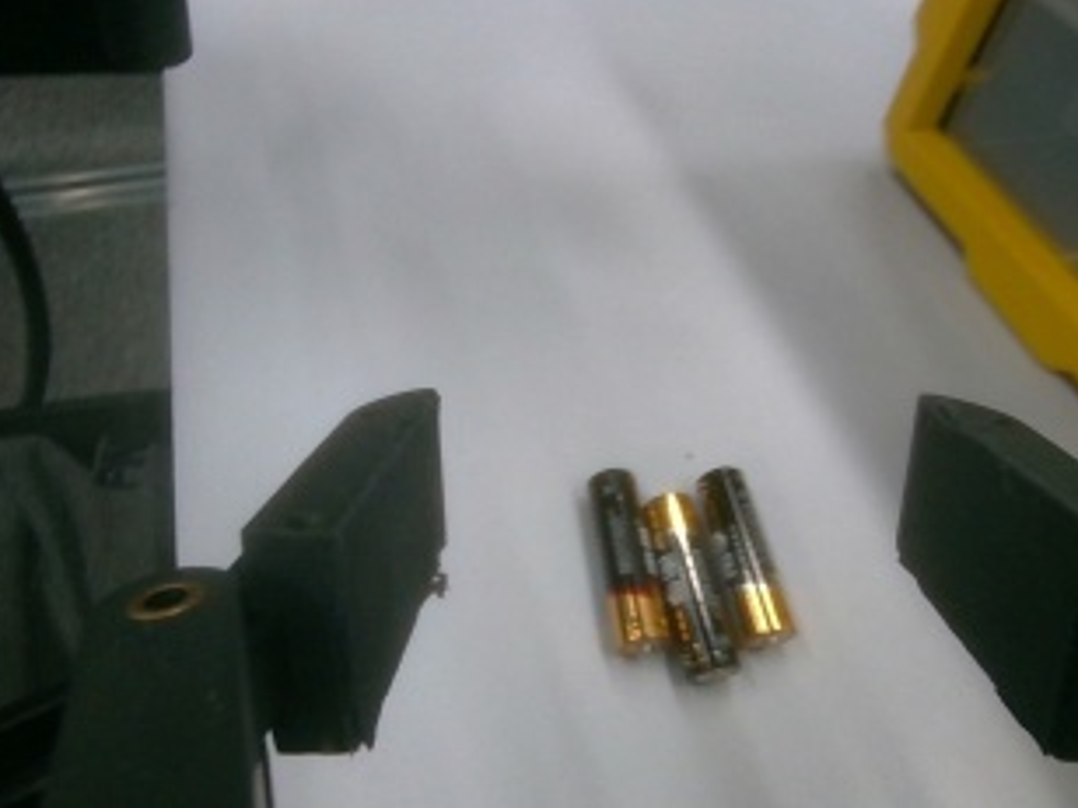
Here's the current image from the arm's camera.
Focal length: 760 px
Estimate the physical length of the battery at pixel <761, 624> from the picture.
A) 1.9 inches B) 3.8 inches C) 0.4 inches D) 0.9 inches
A
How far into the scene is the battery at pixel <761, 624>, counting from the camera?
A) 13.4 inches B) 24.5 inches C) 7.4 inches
C
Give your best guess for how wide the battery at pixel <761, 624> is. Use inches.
0.6 inches
